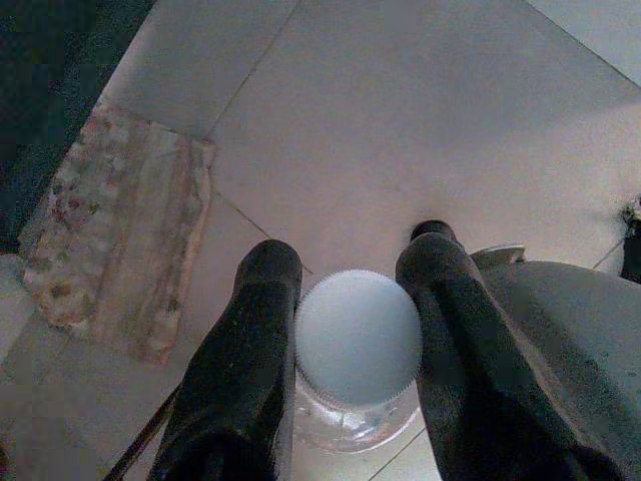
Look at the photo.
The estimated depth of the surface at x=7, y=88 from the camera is 539 millimeters.
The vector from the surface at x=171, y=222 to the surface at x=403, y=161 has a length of 380 millimeters.
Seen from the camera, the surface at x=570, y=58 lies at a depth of 523 millimeters.
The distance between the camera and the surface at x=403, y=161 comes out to 582 millimeters.
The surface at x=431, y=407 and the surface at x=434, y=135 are 536 millimeters apart.
